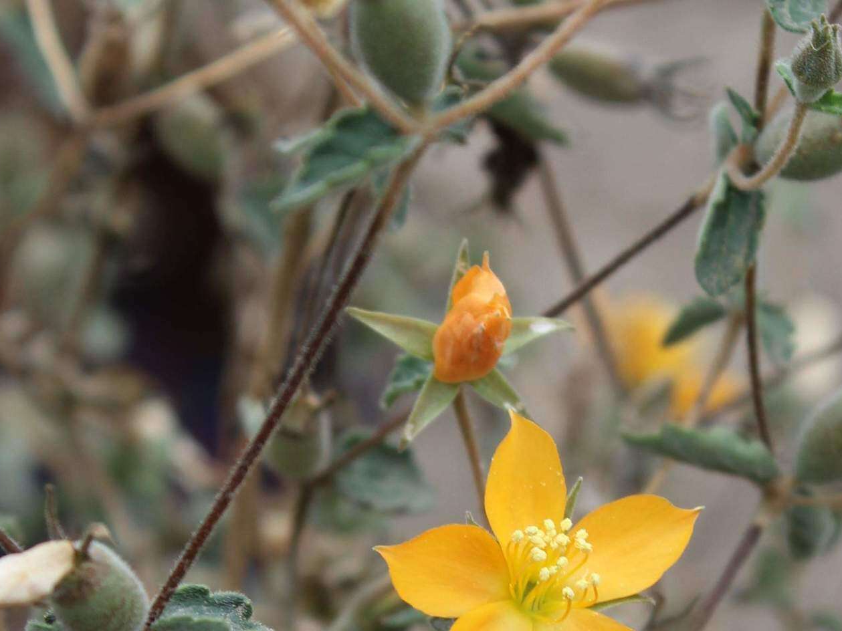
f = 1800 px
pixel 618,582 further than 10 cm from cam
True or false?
true

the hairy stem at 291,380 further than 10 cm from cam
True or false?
true

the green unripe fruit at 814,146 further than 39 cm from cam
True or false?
false

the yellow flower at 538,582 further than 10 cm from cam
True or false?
true

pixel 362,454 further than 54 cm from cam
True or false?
false

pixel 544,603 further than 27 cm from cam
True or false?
false

